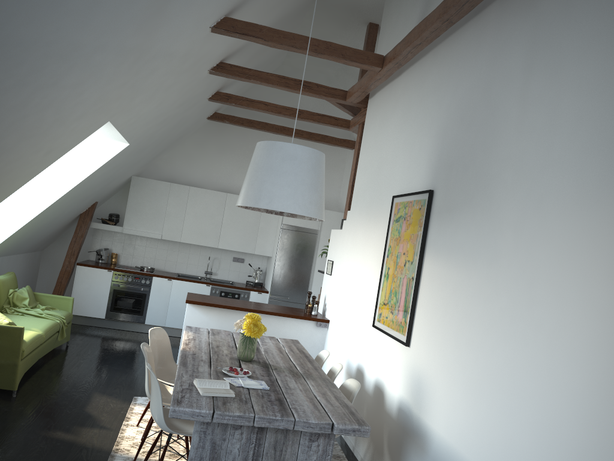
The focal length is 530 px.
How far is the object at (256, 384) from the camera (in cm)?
349.2
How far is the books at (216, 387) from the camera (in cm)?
323.6
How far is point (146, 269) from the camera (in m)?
8.46
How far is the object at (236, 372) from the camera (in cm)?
366.5
